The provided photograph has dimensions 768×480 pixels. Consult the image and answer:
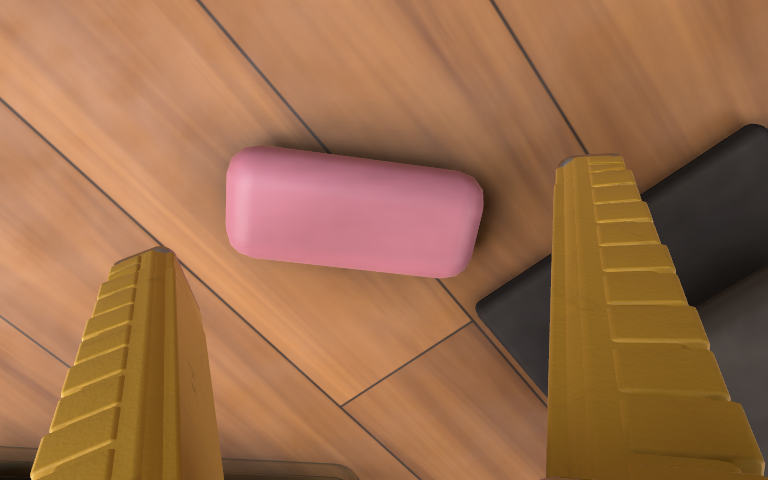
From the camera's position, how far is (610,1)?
204 millimetres

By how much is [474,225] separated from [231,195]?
10.1 cm

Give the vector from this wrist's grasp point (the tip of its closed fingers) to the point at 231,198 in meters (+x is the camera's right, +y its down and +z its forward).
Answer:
(-0.057, -0.017, 0.039)

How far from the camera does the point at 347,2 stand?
7.87 inches

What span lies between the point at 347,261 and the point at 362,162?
42 millimetres

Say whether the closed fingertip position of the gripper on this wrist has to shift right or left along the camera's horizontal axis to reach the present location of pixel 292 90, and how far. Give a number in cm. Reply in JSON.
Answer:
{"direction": "left", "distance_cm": 3.3}

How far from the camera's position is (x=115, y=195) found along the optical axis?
22.9cm

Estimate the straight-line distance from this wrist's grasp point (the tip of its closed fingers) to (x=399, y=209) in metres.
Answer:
0.04

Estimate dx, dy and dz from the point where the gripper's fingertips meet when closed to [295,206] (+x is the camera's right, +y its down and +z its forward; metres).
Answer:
(-0.031, -0.014, 0.037)

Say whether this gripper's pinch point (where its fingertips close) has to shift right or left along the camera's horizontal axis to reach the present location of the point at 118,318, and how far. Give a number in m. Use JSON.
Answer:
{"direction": "left", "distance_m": 0.058}

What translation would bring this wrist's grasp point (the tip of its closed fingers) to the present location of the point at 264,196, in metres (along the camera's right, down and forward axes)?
(-0.043, -0.017, 0.034)

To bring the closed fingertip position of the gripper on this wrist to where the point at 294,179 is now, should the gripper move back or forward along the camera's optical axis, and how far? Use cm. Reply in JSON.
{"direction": "forward", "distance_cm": 3.3}

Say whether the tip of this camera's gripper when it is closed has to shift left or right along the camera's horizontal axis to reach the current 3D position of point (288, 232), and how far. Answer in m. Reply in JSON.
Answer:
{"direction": "left", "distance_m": 0.034}

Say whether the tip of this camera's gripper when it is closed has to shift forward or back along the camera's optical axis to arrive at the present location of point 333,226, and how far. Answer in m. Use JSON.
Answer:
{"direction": "forward", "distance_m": 0.041}

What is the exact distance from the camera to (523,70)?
0.701ft

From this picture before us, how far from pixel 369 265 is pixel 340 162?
0.150ft

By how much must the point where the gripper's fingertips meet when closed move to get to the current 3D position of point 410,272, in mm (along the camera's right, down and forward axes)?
(16, 14, 56)

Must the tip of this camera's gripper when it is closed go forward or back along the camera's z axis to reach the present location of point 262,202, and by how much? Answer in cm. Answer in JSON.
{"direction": "forward", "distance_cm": 3.5}

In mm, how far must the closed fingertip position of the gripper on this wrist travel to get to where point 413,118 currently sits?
76

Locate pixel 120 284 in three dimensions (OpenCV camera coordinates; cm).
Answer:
(-7.2, 1.2, 14.0)
